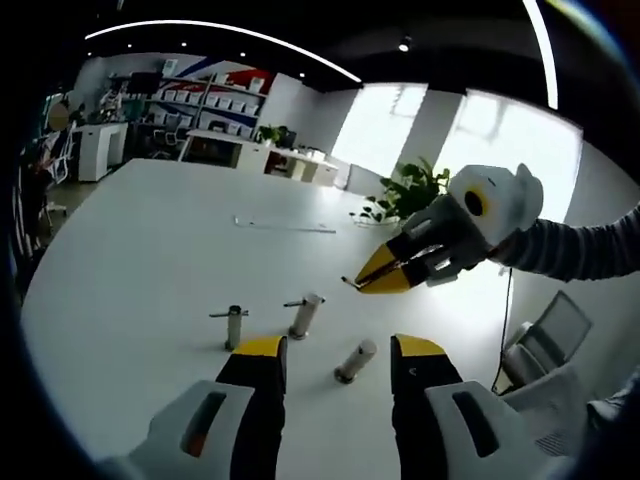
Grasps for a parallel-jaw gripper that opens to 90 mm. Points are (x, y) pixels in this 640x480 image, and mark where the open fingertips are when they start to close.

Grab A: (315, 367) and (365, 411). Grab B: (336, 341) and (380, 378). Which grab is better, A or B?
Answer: B

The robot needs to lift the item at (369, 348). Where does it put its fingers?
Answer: [[342, 362], [370, 361]]

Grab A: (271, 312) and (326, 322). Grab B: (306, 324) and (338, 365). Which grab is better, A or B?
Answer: A

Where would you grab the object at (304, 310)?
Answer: [[295, 300], [309, 334]]

